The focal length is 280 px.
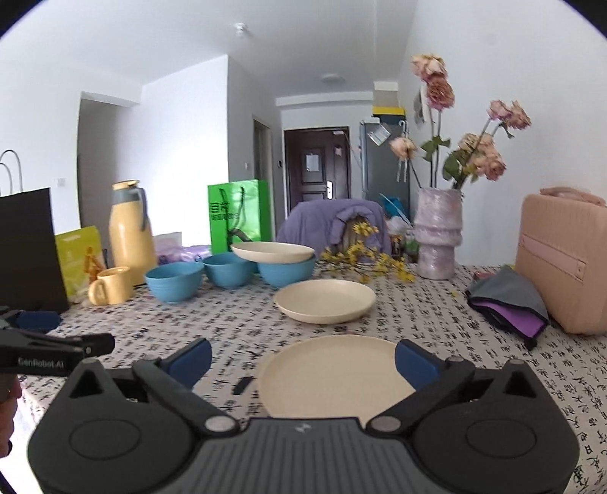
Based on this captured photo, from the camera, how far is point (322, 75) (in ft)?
10.706

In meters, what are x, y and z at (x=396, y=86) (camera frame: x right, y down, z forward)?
(1.274, -2.606, 3.135)

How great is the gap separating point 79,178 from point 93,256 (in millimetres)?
4262

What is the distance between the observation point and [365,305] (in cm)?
53.2

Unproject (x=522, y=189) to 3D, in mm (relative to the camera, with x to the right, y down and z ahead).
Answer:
(727, -283, 704)

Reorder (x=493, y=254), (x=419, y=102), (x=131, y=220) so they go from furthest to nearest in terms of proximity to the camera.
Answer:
(x=419, y=102), (x=493, y=254), (x=131, y=220)

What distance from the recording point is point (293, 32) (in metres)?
2.096

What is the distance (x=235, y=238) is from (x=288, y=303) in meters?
0.344

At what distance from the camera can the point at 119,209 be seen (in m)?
0.682

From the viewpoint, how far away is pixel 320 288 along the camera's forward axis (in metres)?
0.622

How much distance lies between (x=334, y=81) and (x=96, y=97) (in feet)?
10.829

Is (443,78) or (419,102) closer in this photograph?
(443,78)

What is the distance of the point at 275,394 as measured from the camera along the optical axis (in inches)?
12.02

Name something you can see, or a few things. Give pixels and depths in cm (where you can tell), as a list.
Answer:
- matching yellow mug (110, 290): 58.7 cm
- tablecloth (436, 334): 42.6 cm
- ribbed pink case (565, 258)
- green bag (237, 216): 79.4 cm
- glossy yellow thermos (131, 233): 69.9 cm

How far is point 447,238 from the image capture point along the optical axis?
652 mm

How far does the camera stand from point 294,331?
1.540ft

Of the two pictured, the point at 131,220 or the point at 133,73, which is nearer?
the point at 131,220

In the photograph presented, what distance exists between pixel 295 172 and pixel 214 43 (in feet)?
9.773
